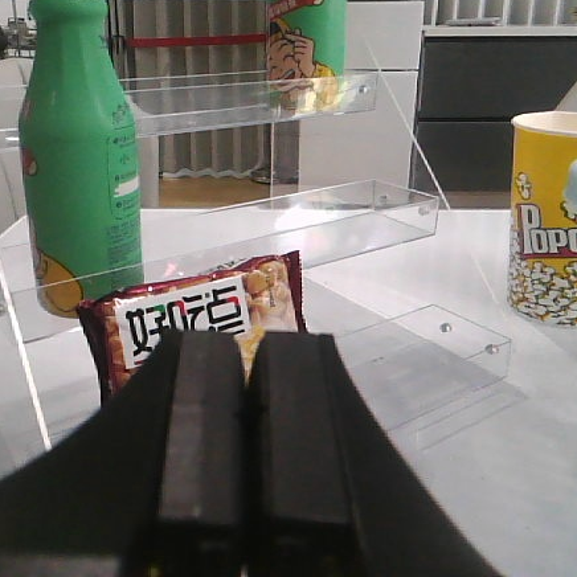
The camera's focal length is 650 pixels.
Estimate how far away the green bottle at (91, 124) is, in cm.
35.4
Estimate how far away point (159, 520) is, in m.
0.072
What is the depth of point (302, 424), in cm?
8.7
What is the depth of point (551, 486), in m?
0.392
